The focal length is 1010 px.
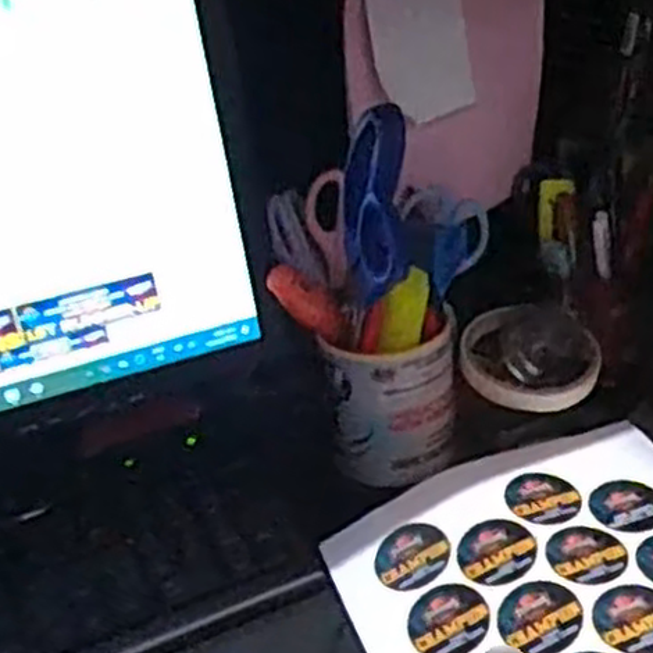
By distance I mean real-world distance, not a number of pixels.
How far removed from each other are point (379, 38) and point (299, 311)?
0.157 meters

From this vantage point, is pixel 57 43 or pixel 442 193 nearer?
pixel 57 43

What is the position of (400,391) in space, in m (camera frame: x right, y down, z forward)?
(0.044, 0.038, 0.592)

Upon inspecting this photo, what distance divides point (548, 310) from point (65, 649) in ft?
1.129

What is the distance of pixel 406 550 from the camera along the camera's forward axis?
0.542 metres

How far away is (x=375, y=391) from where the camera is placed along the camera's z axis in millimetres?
595

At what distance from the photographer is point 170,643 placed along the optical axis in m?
0.521

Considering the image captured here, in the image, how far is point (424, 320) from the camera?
586mm

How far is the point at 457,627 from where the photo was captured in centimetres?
49.8

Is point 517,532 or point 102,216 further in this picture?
point 102,216

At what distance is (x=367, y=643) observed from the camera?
50.8 centimetres

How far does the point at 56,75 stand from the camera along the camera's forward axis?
544 millimetres

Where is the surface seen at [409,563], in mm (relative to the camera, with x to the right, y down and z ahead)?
(45, 128, 536)

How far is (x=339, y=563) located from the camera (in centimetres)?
55.1

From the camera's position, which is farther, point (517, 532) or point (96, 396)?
point (96, 396)

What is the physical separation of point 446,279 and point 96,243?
0.677 feet

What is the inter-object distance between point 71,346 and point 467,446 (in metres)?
0.249

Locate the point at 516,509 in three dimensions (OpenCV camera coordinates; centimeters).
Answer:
(10.5, 10.1, 54.5)

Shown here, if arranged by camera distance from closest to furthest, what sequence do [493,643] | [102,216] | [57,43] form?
1. [493,643]
2. [57,43]
3. [102,216]

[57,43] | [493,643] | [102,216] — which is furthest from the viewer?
[102,216]

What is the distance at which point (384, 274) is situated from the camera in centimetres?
49.0

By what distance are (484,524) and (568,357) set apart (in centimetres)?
13.3

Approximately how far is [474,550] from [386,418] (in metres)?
0.106
